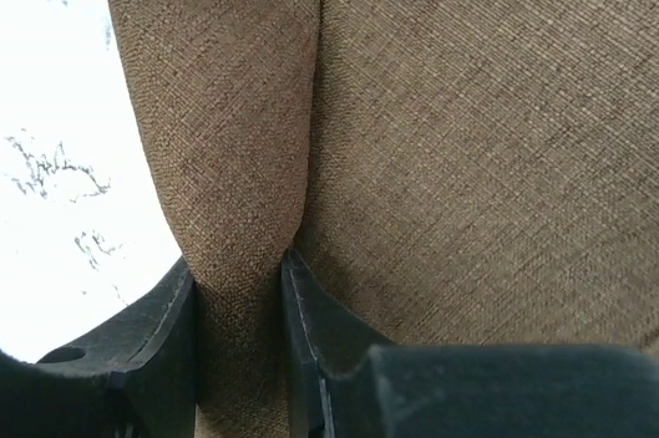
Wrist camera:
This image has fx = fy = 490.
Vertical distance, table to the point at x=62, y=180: 0.0 cm
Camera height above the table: 13.4 cm
